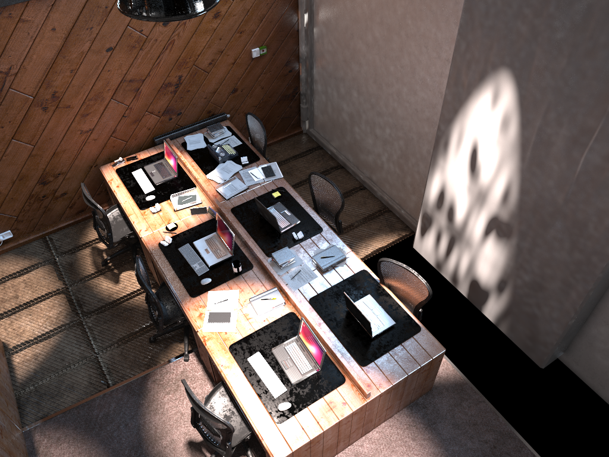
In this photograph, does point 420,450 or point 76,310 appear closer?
point 420,450

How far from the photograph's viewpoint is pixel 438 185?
532cm

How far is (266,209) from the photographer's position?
540cm

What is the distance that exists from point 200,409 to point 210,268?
1611 mm

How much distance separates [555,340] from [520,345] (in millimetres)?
505

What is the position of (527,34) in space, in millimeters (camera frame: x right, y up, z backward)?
(1583, 1380, -3749)

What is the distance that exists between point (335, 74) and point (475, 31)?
9.17ft

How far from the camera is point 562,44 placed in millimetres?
3554

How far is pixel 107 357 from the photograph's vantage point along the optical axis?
5.41 metres

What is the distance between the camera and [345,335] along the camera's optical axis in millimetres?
4687

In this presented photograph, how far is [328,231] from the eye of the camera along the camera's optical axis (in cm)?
556

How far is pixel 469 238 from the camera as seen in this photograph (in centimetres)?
525

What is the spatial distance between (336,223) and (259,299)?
1380 millimetres

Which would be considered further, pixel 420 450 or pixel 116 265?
pixel 116 265

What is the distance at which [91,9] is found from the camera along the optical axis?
5292mm

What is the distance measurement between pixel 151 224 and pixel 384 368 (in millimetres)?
2887

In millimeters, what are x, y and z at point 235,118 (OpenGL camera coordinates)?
(-940, 1497, -7156)

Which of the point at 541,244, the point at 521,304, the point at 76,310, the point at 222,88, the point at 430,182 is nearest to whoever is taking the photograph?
the point at 541,244

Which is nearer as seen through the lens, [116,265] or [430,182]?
[430,182]

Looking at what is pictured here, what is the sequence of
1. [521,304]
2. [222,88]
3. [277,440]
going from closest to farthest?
[277,440] → [521,304] → [222,88]

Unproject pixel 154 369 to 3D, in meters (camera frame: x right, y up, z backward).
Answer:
(-1.50, -1.42, -5.29)

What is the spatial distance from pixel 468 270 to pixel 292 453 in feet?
8.66

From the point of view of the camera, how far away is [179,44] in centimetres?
606
